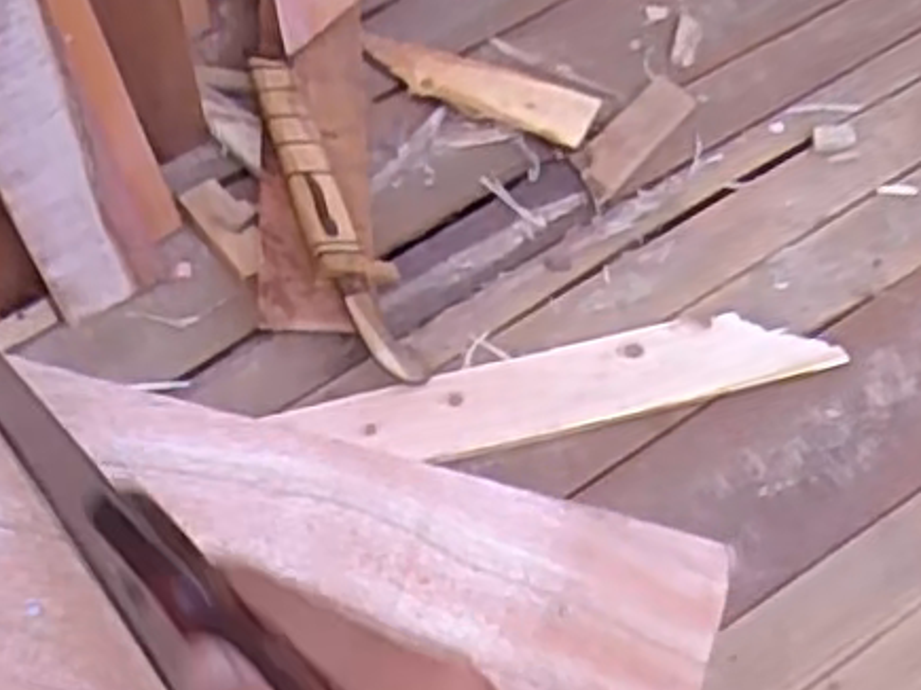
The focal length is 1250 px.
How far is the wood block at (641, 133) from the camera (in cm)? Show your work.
Edges: (585, 187), (684, 88)
Physical size ≈ 16.6 cm
Apparent size = √((684 − 585)² + (187 − 88)²) = 140 px
Distance from the camera = focal length × physical size ÷ apparent size = 1250 × 16.6 ÷ 140 = 148.2 cm
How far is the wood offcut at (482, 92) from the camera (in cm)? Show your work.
Edges: (363, 46), (594, 123)
Physical size ≈ 29.5 cm
Apparent size = √((594 − 363)² + (123 − 46)²) = 243 px
Distance from the camera = focal length × physical size ÷ apparent size = 1250 × 29.5 ÷ 243 = 151.7 cm
